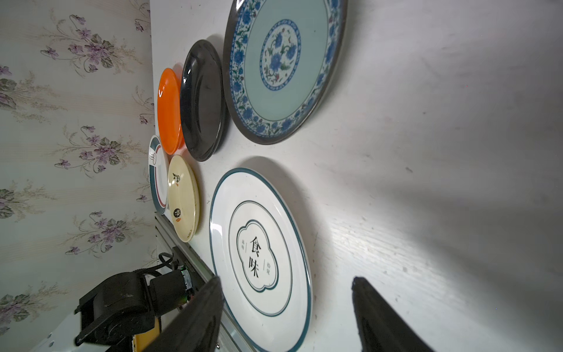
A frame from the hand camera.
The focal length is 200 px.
Query: sideways and vertical correction to aim the gripper at the teal-patterned plate at pixel (282, 35)? A rough figure will do. Write numbers in words.
Result: left: zero centimetres, up: eleven centimetres
Query: How much distance separates the camera from the teal-patterned plate at pixel (282, 35)? A rough figure will do. Write numbers in words.
Result: seventeen centimetres
